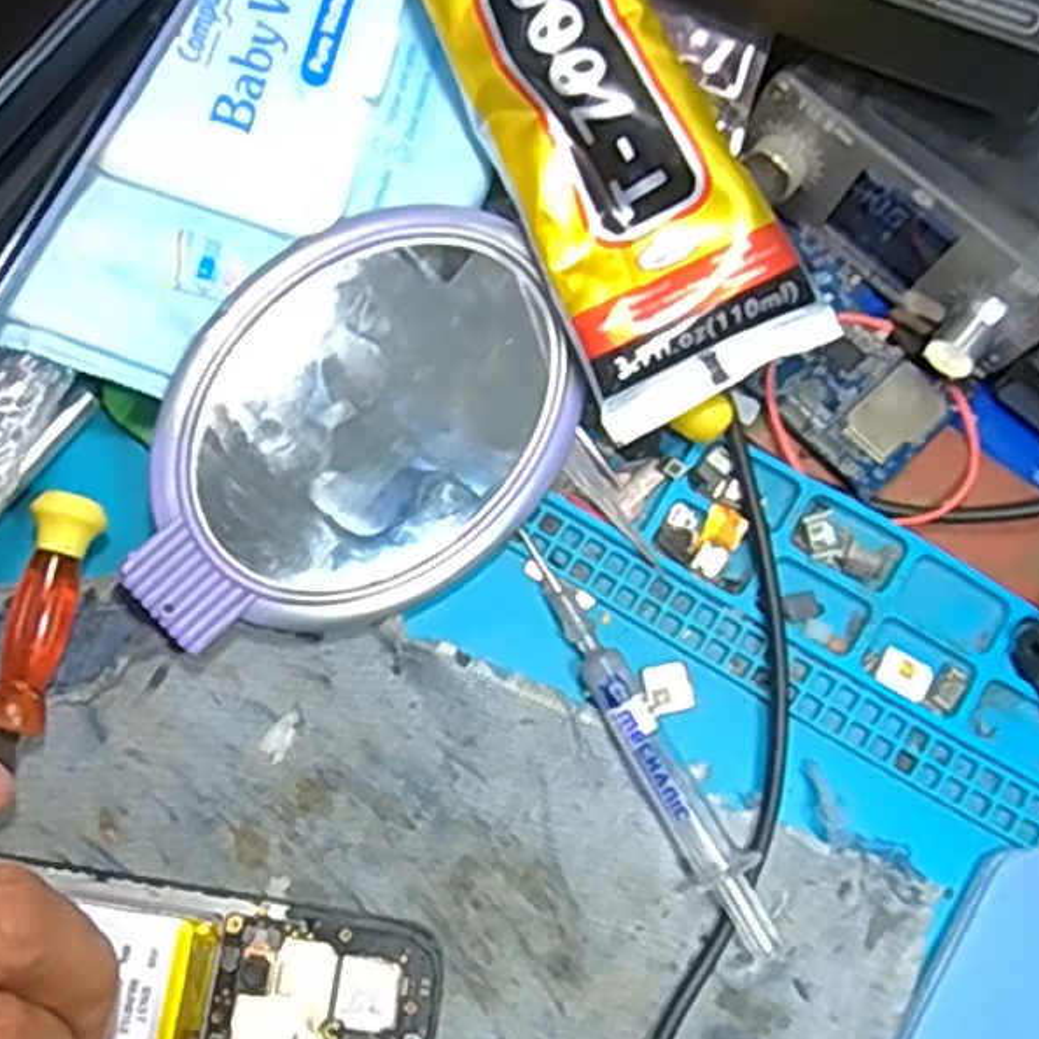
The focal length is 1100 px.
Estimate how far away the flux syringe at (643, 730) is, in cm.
24.7
